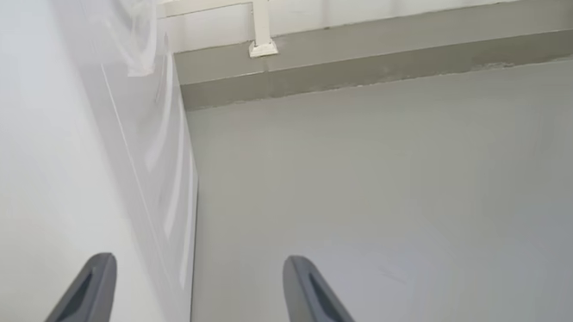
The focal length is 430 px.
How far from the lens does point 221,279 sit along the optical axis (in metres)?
0.597

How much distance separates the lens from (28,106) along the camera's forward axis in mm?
253

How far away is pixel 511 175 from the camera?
0.760 metres

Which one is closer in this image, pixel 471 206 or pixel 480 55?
pixel 471 206

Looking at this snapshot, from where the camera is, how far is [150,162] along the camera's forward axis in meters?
0.409

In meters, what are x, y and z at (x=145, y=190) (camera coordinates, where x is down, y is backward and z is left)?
(0.027, -0.372, 0.129)

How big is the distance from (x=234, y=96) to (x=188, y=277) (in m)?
0.566

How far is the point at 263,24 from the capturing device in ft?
3.376

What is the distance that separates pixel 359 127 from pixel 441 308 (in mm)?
433

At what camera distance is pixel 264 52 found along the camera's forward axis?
1.061m

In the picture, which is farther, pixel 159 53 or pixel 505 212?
pixel 505 212

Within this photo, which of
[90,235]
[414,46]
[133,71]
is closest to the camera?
[90,235]

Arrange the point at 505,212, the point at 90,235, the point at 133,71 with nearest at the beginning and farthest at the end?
the point at 90,235
the point at 133,71
the point at 505,212

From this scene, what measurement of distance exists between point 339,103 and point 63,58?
2.621ft

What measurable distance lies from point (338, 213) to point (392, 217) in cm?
7.9

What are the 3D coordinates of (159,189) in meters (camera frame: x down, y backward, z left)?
(0.030, -0.434, 0.133)

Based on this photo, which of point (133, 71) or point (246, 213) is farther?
point (246, 213)

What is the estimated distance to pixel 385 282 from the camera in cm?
58.9

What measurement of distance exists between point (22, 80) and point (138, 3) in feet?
0.732

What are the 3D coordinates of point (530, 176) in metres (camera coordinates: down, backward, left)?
(0.028, -0.754, -0.374)

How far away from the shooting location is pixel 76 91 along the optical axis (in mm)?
255

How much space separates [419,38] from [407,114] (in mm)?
242

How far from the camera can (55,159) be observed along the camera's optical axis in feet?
0.913
